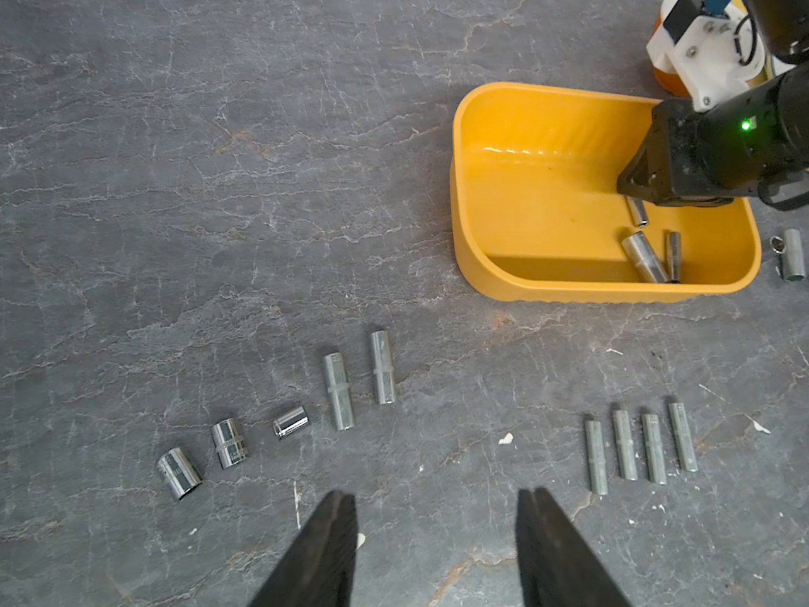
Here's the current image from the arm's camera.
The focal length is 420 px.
Input: Looking at the image, does the box at pixel (x=607, y=292) sit to the right of the end effector?
Output: yes
Input: Report the depth value at the box at pixel (x=607, y=292). Answer in metres. No need to be exact. Tell me briefly.
Output: Estimated at 0.30 m.
